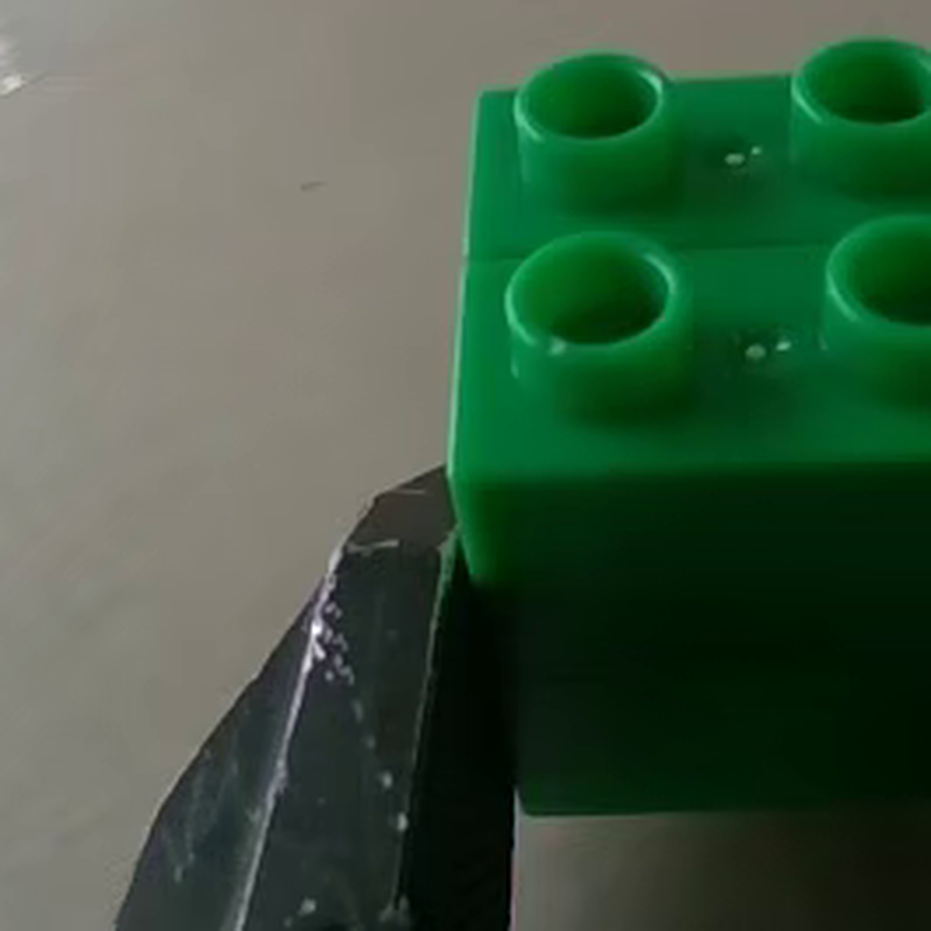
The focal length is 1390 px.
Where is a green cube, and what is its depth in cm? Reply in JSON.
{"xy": [768, 467], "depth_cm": 6.9}
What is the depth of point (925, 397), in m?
0.070
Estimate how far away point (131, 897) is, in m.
0.062
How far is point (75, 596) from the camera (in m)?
0.116
